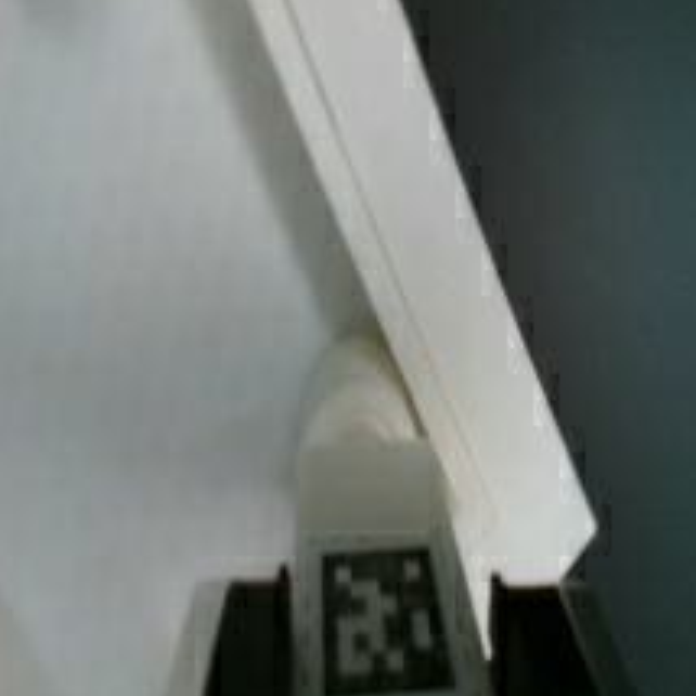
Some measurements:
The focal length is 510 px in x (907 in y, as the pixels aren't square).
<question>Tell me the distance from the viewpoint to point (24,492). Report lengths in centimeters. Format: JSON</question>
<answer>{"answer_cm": 15.5}</answer>
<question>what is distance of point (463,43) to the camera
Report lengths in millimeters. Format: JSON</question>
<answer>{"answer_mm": 144}</answer>
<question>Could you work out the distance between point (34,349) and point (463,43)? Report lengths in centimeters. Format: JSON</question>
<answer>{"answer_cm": 13.1}</answer>
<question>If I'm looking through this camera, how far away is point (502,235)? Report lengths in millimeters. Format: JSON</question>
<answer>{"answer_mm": 153}</answer>
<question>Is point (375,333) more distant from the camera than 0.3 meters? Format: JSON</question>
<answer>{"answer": false}</answer>
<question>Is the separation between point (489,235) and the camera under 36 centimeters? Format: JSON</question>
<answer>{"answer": true}</answer>
